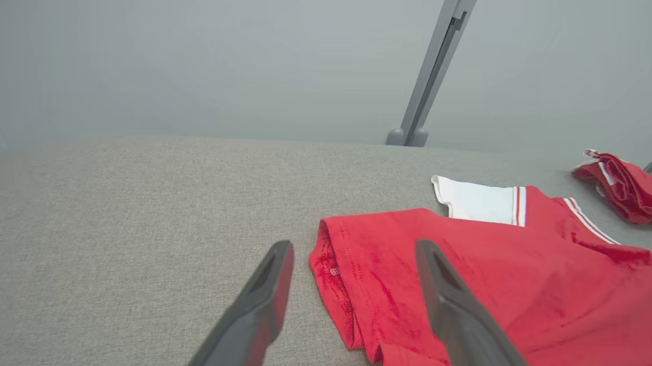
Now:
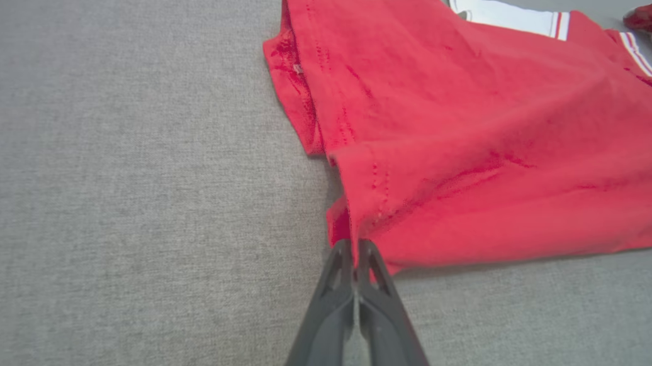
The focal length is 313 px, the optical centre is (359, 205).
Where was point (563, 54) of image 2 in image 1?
[523, 244]
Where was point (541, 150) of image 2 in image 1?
[512, 330]
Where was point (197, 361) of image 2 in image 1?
out of view
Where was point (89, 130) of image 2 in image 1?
[192, 340]
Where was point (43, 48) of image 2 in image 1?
[149, 266]
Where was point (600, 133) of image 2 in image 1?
[556, 305]
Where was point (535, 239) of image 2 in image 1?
out of view
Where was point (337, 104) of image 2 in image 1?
[365, 307]
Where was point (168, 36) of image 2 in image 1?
[239, 249]
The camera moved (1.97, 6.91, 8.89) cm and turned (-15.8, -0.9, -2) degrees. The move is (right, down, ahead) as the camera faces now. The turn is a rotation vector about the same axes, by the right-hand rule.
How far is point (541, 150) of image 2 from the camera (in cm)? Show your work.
In image 1: (512, 330)
Lens distortion: small
Corrected for the turn = (512, 330) rotated by (15.8, 0.9, 2) degrees = (505, 243)
Shift in y = 243 − 150 = 93 px
Pixels from centre = 243 − 205 = 38 px
Depth = (focal length × move down − pixels from centre × move ahead) ÷ shift = (313 × 6.91 − 38 × 8.89) ÷ 93 = (2162.83 − 337.82) ÷ 93 = 1825.01 ÷ 93 = 19.6 cm
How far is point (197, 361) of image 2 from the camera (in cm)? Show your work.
In image 1: out of view, so can't triangulate
Depth ≈ 12.7 cm
